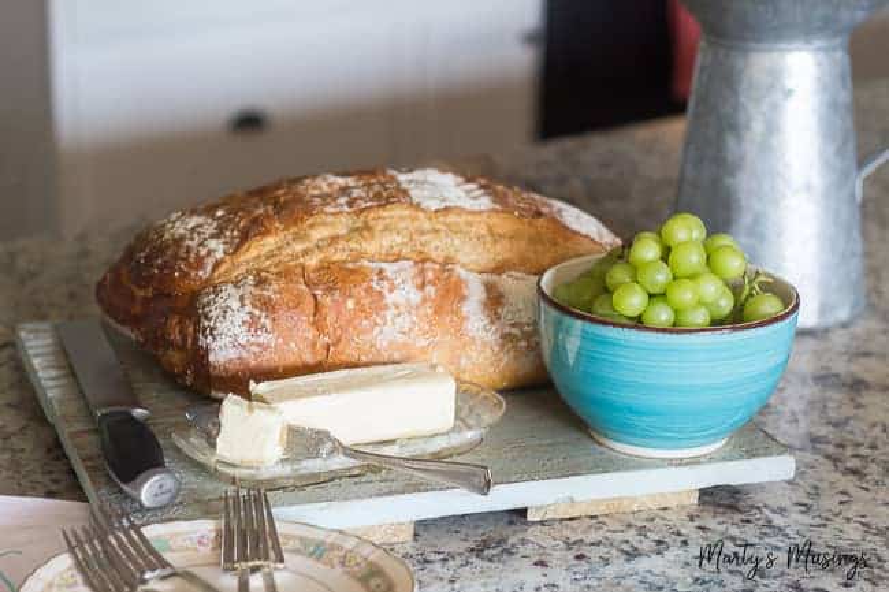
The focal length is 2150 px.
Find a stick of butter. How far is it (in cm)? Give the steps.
Position in the image: (365, 402)
Opposite edges: (250, 394), (453, 402)
Size in the image = √((453 − 250)² + (402 − 394)²) = 203 px
Physical size ≈ 10.9 cm
Distance from the camera = focal length × physical size ÷ size in the image = 2150 × 10.9 ÷ 203 = 115.4 cm
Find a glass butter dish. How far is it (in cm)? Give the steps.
Position in the image: (342, 466)
Opposite edges: (192, 458), (498, 420)
Size in the image = √((498 − 192)² + (458 − 420)²) = 308 px
Physical size ≈ 16.5 cm
Distance from the camera = focal length × physical size ÷ size in the image = 2150 × 16.5 ÷ 308 = 115.2 cm
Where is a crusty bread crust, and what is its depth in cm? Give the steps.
Position in the image: (346, 280)
Opposite edges: (100, 301), (617, 244)
Size in the image = √((617 − 100)² + (301 − 244)²) = 520 px
Physical size ≈ 30.3 cm
Distance from the camera = focal length × physical size ÷ size in the image = 2150 × 30.3 ÷ 520 = 125.3 cm
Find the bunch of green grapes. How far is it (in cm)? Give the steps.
Position in the image: (674, 279)
Opposite edges: (557, 287), (770, 279)
Size in the image = √((770 − 557)² + (287 − 279)²) = 213 px
Physical size ≈ 11.4 cm
Distance from the camera = focal length × physical size ÷ size in the image = 2150 × 11.4 ÷ 213 = 115.1 cm
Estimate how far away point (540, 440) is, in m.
1.186
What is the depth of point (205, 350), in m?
1.213
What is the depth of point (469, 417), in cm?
118.8
